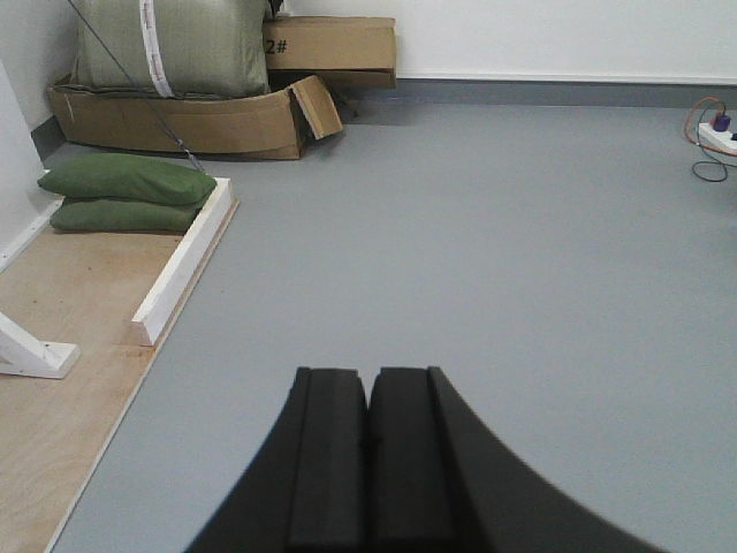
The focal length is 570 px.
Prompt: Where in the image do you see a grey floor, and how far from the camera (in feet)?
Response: (x=517, y=232), 6 feet

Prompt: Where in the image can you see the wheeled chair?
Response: Wheeled chair not visible

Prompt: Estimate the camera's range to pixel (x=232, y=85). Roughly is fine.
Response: 6 feet

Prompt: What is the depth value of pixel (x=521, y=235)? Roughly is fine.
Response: 6 feet

